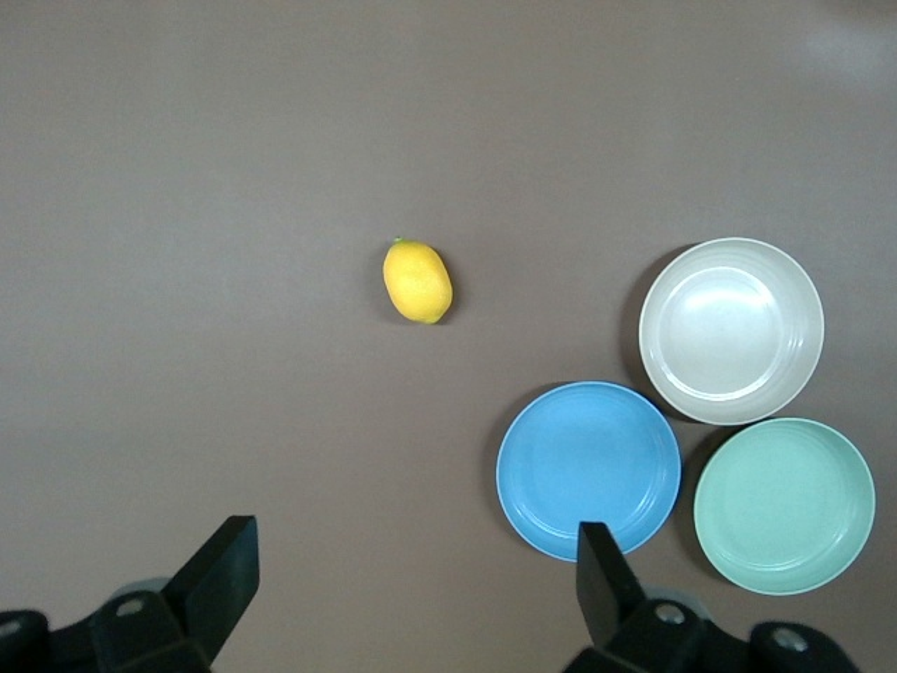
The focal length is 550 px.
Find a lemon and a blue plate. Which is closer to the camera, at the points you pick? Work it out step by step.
Lemon: pixel (415, 276), depth ≈ 52.4 cm
Blue plate: pixel (590, 454), depth ≈ 59.5 cm
Compare the depths: 52.4 < 59.5
Closer: lemon
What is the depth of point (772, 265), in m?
0.57
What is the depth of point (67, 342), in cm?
58.5
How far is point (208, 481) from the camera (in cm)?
59.9
